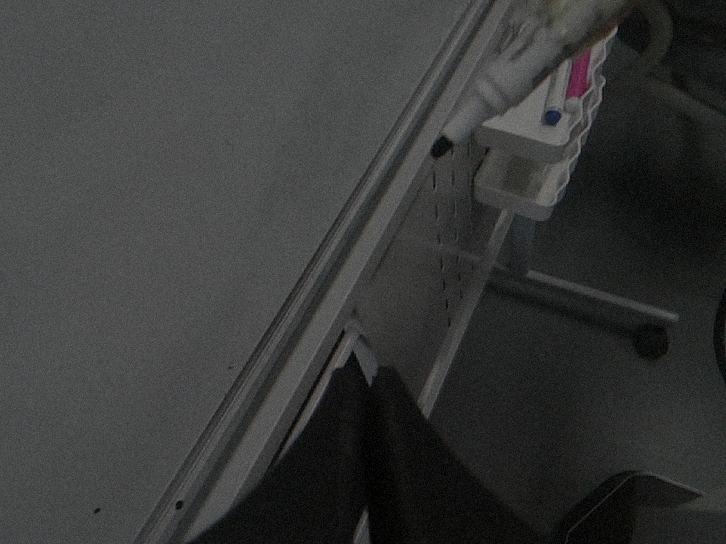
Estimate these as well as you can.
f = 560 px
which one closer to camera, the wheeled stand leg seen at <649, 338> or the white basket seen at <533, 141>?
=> the white basket
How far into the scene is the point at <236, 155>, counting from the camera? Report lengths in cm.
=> about 22.1 cm
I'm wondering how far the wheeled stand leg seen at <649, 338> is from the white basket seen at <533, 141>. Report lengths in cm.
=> about 66.4 cm
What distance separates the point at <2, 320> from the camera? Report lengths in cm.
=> about 15.9 cm
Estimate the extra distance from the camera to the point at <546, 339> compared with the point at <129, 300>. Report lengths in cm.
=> about 81.7 cm
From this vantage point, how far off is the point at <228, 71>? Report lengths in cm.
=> about 20.3 cm
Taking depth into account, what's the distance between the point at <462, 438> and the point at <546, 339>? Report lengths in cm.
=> about 23.5 cm
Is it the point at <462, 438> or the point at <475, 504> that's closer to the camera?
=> the point at <475, 504>
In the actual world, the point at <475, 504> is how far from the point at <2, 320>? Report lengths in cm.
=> about 14.7 cm
